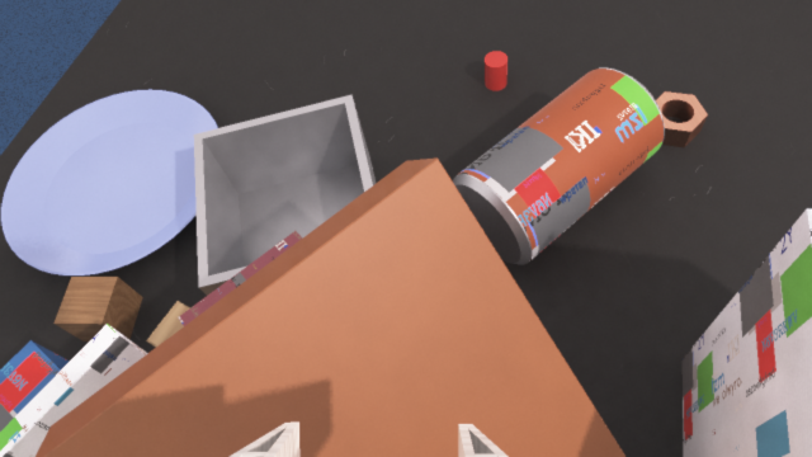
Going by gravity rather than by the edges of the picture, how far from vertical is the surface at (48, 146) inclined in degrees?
Roughly 59°.
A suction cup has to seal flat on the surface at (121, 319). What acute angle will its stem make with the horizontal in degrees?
Roughly 0°.
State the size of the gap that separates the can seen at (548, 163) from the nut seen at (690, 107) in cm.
Roughly 2 cm.
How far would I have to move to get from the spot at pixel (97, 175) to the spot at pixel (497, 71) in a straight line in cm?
Roughly 31 cm.
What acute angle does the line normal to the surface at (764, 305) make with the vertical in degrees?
Roughly 90°.
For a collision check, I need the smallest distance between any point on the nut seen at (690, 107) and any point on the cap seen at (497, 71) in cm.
Roughly 10 cm.
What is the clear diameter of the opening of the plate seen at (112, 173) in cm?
Roughly 16 cm.
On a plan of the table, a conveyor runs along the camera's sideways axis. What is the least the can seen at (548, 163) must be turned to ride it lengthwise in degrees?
Roughly 40°.
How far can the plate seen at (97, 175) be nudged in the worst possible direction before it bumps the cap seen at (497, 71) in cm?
Roughly 20 cm.
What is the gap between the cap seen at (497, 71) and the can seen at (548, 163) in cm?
Roughly 6 cm.
